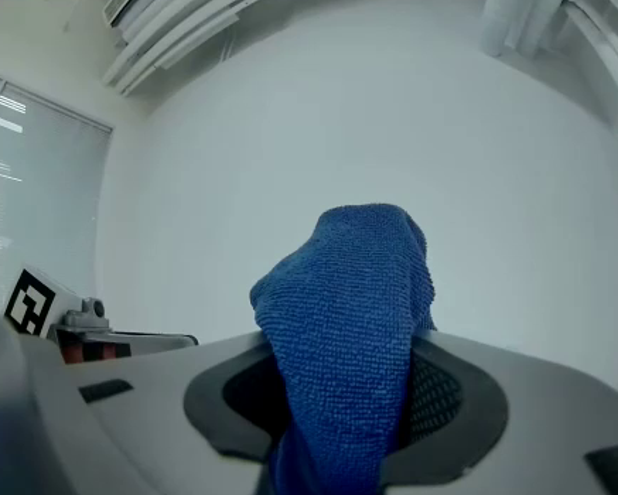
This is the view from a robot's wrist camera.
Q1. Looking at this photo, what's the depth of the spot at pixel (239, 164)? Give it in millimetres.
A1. It's 1033 mm away.

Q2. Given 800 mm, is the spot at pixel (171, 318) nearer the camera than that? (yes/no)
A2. no

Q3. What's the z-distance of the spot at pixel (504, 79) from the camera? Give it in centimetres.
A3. Close to 49.7 cm.

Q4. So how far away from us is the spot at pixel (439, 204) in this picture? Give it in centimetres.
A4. I'd say 65.4 cm.

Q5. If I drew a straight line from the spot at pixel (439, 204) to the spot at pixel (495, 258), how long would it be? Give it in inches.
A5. They're about 11.0 in apart.

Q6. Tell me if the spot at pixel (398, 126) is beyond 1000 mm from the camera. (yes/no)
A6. no

